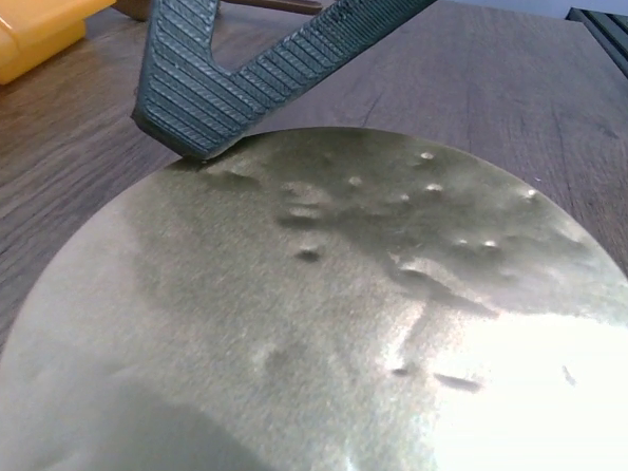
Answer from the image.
Tell me the distance from the camera to the spot at pixel (184, 343). Report lengths in millimetres. Return JSON. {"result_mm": 51}
Checking: how far is the spot at pixel (513, 19) from my camera right now, in millimetres? Return JSON. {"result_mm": 466}
Which object lies further away from the lens, the spot at pixel (71, 128) or the spot at pixel (136, 376)? Return JSON. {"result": "spot at pixel (71, 128)"}
What's the range from the camera to the spot at pixel (268, 248), in millimetres? Return JSON. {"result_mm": 63}
